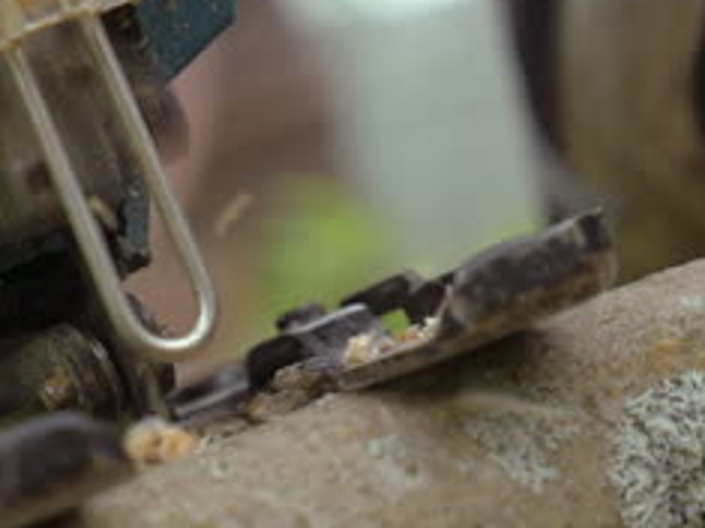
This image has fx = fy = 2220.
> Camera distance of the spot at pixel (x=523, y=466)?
Approximately 219 mm.
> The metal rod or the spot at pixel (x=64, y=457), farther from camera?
I'd go with the metal rod.
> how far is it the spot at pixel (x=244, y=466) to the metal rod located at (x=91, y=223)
It's about 31 mm.
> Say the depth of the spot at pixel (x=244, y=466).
Estimated at 218 mm.
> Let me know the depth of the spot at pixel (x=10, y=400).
About 248 mm from the camera.
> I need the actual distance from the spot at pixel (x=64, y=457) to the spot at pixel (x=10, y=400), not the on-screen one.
Estimated: 55 mm.
